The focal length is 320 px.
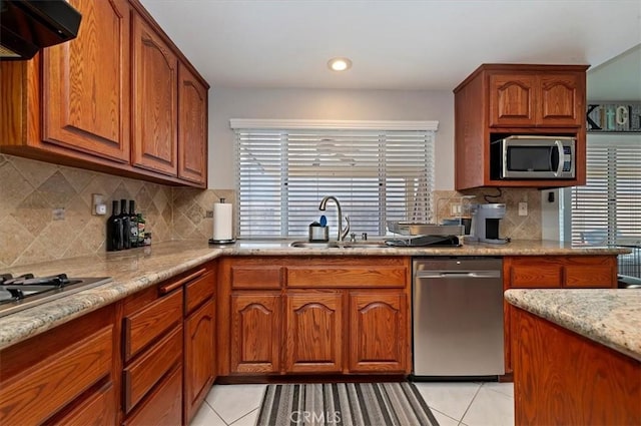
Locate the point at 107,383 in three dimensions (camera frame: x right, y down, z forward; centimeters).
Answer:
(-64, 52, 96)

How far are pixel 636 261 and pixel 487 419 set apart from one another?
252 cm

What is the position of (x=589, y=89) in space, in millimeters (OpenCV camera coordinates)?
(2560, -1173, 3023)

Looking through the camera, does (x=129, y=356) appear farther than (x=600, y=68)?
No

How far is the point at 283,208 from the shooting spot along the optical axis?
2.79 m

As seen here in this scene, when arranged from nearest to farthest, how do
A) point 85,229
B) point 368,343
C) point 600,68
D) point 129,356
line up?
point 129,356
point 85,229
point 368,343
point 600,68

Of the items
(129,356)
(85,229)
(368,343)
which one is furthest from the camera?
(368,343)

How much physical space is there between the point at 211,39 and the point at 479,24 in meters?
1.61

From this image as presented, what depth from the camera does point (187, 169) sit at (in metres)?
2.32

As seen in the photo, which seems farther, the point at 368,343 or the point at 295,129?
the point at 295,129

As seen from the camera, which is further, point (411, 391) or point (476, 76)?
point (476, 76)

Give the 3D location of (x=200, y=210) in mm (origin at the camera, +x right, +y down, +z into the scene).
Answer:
(-1034, -17, 2744)

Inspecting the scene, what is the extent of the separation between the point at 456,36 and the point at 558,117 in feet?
3.54

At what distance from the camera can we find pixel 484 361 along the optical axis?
210cm

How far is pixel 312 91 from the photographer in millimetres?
2758

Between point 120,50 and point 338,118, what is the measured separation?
5.51 feet

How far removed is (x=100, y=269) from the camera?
133 cm

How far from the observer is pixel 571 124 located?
93.0 inches

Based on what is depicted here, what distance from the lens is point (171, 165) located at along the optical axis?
6.77 ft

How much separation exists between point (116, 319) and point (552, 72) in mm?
3057

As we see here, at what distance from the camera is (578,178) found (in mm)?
2377

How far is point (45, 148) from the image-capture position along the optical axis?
3.62 feet

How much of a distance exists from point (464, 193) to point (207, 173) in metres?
2.26
